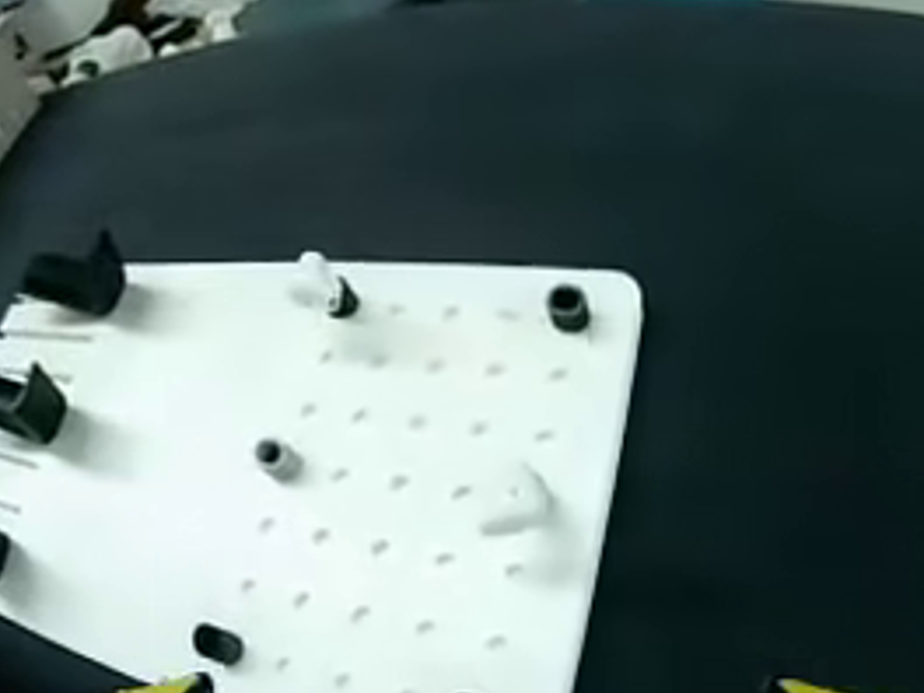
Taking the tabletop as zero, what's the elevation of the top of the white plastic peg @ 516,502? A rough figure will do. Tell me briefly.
Its top is 0.02 metres up.
